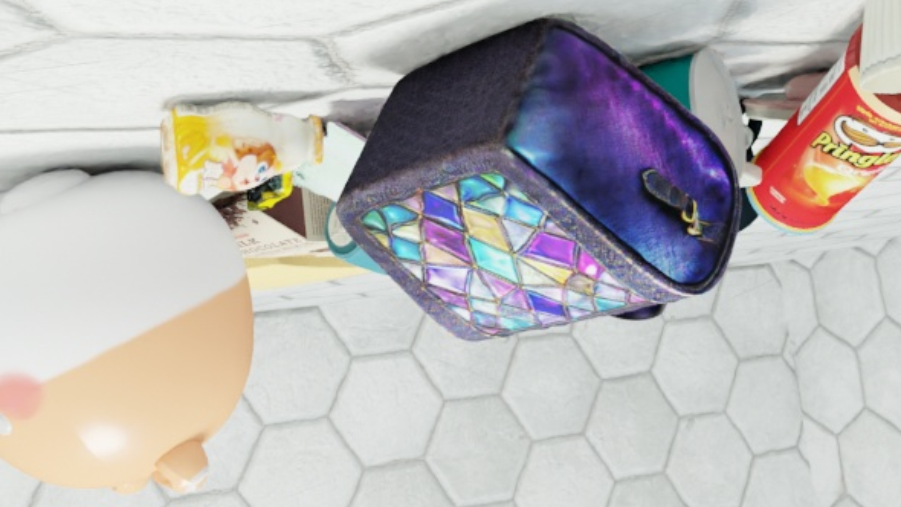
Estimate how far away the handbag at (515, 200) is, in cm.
91.5
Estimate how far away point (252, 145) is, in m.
0.936
